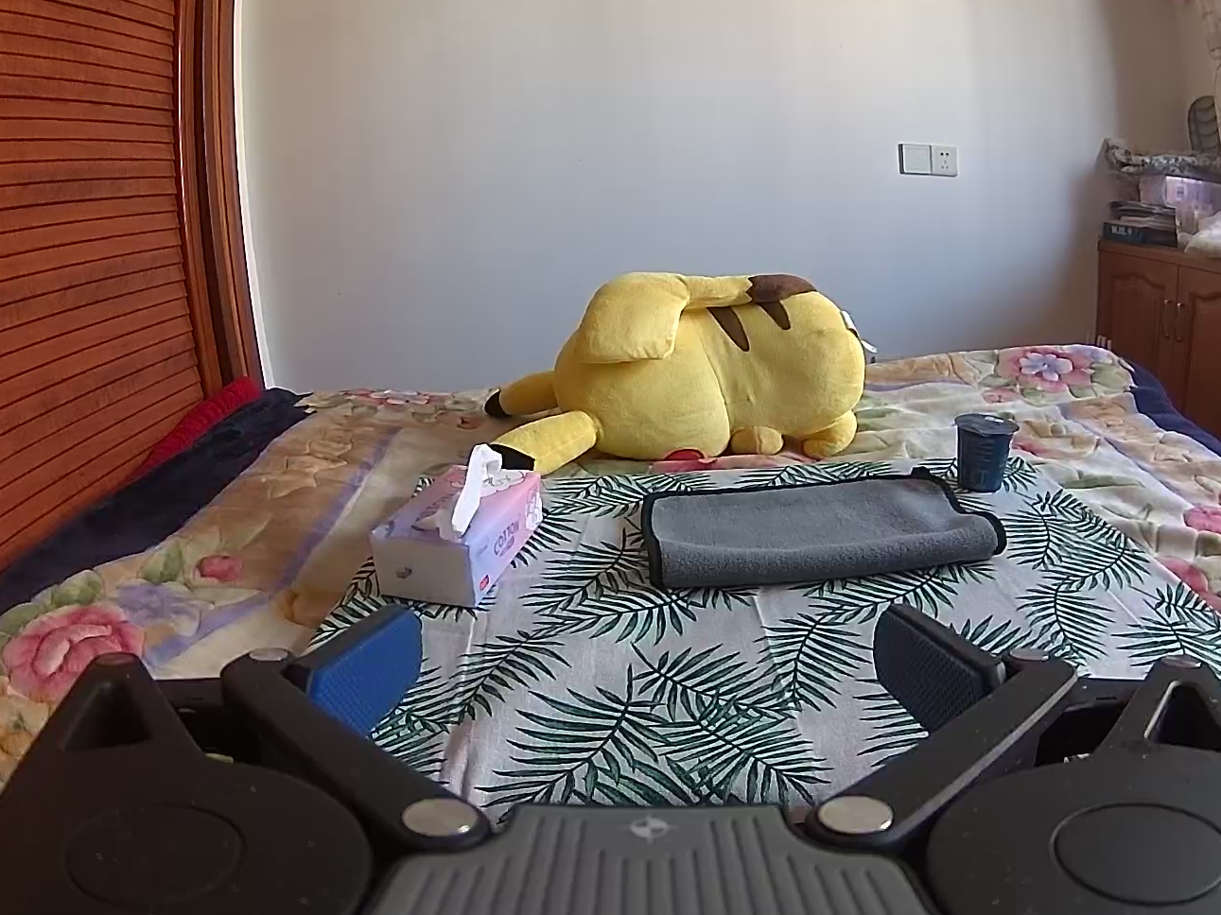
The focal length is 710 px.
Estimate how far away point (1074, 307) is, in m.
1.81
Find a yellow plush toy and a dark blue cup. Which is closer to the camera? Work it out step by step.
Yellow plush toy: pixel (704, 380), depth ≈ 82.3 cm
Dark blue cup: pixel (985, 451), depth ≈ 64.7 cm
Depths: 64.7 < 82.3
Closer: dark blue cup
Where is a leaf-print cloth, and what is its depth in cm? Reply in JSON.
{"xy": [647, 673], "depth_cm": 42.5}
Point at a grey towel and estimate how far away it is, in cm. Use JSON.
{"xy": [812, 531], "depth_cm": 58.1}
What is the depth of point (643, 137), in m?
1.69
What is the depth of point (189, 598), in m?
0.49
